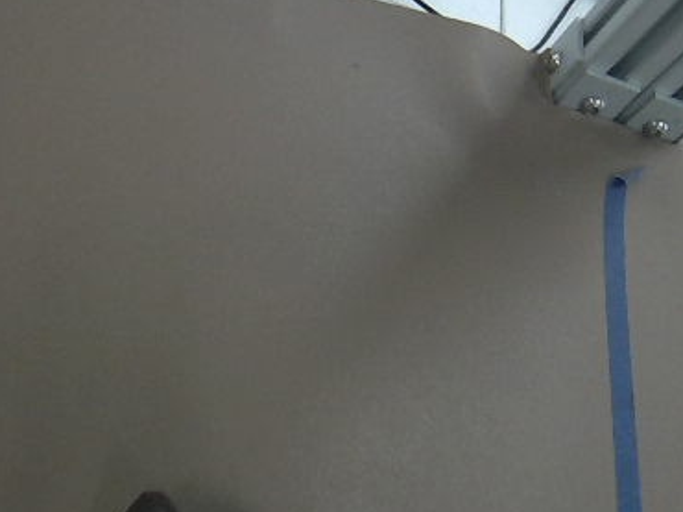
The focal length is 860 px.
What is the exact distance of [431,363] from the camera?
1.015ft

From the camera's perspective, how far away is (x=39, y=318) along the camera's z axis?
26.3cm

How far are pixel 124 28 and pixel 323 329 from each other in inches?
5.54

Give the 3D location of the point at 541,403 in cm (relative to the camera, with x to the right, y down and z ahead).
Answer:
(7.3, 5.4, 31.9)

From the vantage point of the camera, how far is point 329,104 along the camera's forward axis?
0.35m

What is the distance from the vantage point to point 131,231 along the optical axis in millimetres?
290

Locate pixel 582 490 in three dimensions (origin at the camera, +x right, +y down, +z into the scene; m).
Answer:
(0.085, 0.083, 0.307)

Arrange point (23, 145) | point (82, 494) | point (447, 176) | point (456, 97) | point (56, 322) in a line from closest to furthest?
point (82, 494) → point (56, 322) → point (23, 145) → point (447, 176) → point (456, 97)

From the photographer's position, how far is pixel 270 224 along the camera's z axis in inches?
12.30

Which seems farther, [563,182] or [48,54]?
[563,182]

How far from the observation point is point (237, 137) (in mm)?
326

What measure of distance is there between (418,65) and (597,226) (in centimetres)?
10.2

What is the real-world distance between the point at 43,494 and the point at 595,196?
0.26 m

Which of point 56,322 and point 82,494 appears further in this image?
point 56,322

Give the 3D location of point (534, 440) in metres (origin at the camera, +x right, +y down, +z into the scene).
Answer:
(0.068, 0.066, 0.310)

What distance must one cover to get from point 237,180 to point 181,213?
0.03 m

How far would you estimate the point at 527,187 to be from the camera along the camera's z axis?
14.52 inches

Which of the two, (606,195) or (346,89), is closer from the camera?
(346,89)

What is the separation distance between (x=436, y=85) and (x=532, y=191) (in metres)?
0.06

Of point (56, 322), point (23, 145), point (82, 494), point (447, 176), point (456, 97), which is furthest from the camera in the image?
point (456, 97)

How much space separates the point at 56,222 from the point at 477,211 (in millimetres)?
165

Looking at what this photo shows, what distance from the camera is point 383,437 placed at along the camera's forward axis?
288 millimetres

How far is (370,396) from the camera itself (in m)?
0.29
